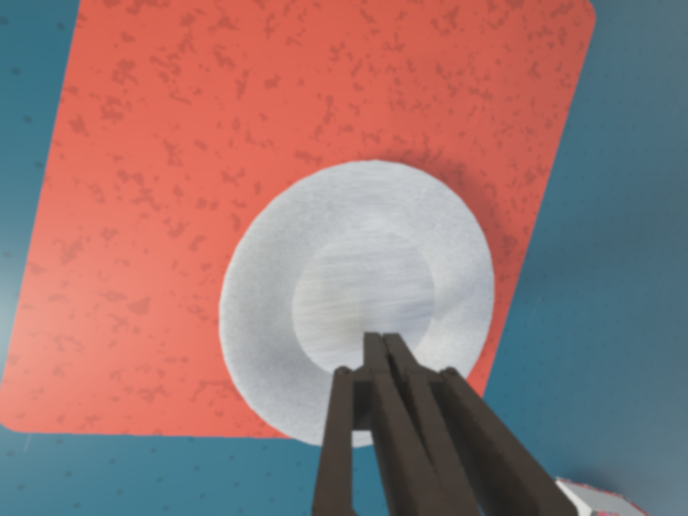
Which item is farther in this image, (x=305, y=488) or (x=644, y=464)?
(x=644, y=464)

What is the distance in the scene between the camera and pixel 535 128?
0.643 ft

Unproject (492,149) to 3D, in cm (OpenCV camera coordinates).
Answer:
(10.1, -7.3, 18.7)

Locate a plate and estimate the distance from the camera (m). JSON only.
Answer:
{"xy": [350, 284], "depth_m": 0.165}

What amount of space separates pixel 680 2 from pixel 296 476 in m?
0.46

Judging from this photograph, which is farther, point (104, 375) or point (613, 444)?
point (613, 444)

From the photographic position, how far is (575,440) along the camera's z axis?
0.26 m

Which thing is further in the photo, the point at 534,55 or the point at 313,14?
the point at 534,55

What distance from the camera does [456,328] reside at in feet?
0.60

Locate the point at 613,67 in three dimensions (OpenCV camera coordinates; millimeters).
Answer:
(206, -146, 212)

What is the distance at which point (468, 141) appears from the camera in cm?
18.1

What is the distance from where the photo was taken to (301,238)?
0.15 m

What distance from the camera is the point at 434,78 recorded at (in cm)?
16.8

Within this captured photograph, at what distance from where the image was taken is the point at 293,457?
175 millimetres

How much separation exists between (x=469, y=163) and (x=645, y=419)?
0.34 m

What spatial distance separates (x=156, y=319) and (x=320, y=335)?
0.282ft

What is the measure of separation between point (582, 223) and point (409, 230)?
163 mm

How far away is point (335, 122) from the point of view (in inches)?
6.07
